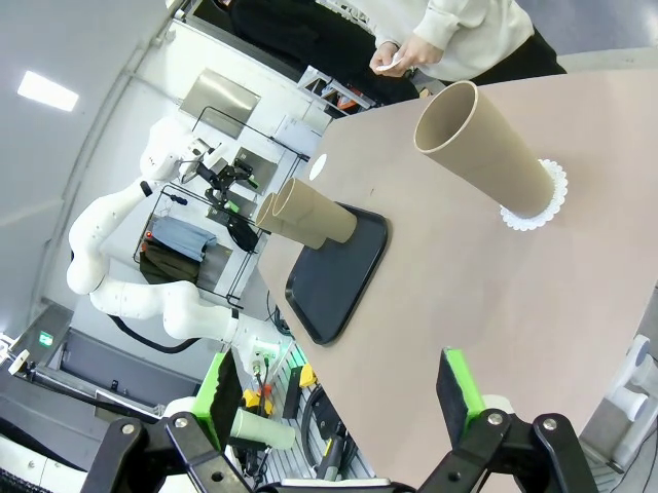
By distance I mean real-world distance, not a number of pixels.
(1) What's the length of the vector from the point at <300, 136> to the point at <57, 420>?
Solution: 4.13 m
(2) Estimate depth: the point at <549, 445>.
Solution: 0.08 m
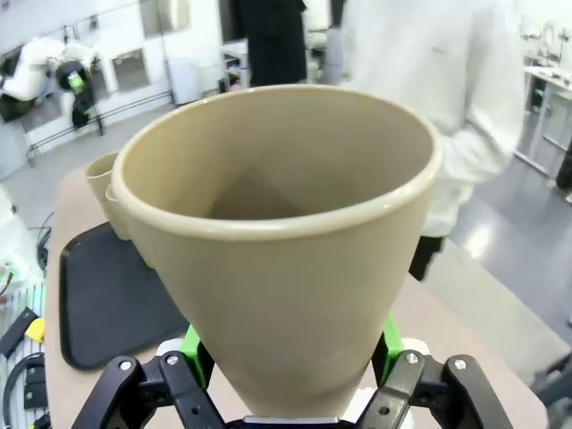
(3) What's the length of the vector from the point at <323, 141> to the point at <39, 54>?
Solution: 0.94 m
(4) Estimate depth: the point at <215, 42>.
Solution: 3.81 m
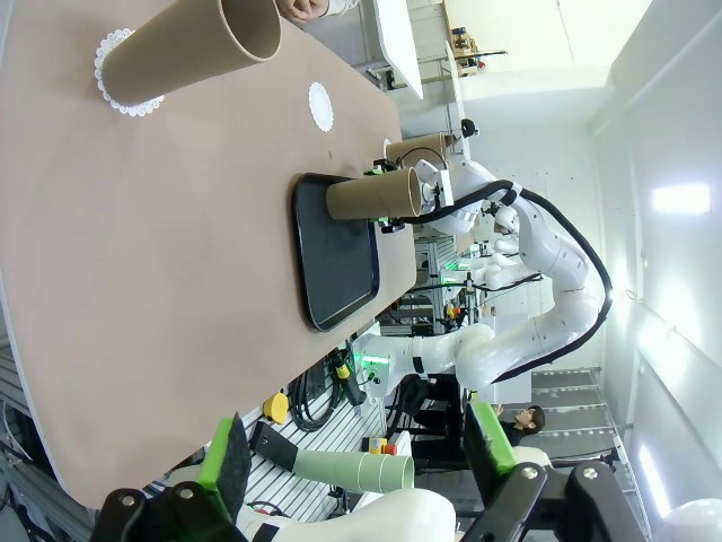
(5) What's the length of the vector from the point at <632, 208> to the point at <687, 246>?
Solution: 1.36 m
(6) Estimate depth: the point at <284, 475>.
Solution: 0.79 m
